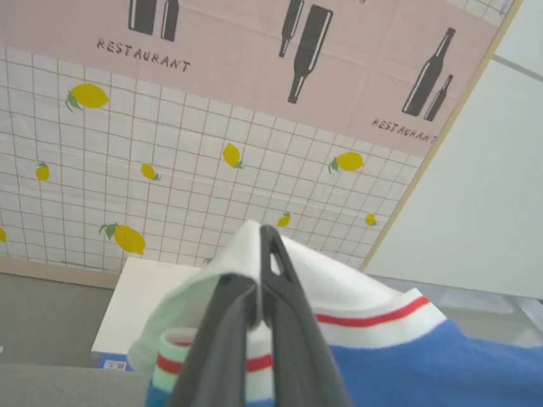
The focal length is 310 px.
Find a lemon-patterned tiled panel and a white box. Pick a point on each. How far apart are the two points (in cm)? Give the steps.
Lemon-patterned tiled panel: pixel (97, 176), depth ≈ 71.2 cm
White box: pixel (141, 302), depth ≈ 74.6 cm
Offset in the image plane ≈ 31.9 cm
Depth offset = 74.6 - 71.2 = 3.4 cm
Distance = √(offset in the image plane² + depth offset²) = √(31.9² + 3.4²) = 32.1 cm
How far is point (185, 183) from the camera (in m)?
0.740
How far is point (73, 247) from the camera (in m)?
0.821
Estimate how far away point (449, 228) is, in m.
1.122
